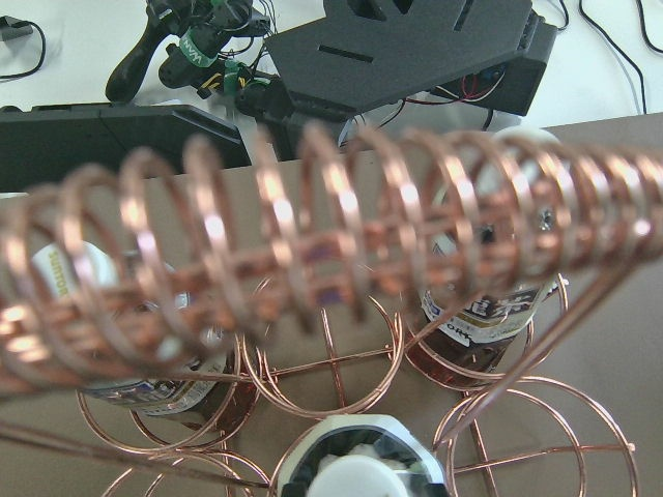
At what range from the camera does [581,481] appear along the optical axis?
1.043 feet

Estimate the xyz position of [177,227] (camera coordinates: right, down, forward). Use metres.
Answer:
(-0.131, -0.020, 0.409)

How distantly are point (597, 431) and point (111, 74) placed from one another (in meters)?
0.589

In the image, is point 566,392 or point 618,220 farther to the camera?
point 566,392

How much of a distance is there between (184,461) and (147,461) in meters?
0.032

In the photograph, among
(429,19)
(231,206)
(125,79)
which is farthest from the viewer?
(125,79)

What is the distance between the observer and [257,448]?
33.9 centimetres

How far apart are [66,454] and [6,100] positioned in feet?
1.551

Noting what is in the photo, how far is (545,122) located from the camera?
0.545 metres

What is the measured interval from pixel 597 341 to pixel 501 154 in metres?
0.287

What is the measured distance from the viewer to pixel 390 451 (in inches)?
6.37

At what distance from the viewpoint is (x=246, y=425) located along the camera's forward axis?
34.5 cm

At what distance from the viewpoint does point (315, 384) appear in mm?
355

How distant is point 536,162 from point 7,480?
40.0 cm

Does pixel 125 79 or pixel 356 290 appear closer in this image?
pixel 356 290

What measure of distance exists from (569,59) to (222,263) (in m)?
0.612

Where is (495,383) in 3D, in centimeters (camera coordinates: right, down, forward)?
(10.1, 8.2, 29.7)

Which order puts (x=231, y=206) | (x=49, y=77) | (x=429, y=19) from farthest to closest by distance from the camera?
1. (x=49, y=77)
2. (x=429, y=19)
3. (x=231, y=206)

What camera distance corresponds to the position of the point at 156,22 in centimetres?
50.9

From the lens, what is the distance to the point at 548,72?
57.2cm

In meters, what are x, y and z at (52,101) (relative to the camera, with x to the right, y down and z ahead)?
(-0.346, -0.185, 0.594)

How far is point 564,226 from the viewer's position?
11.8cm
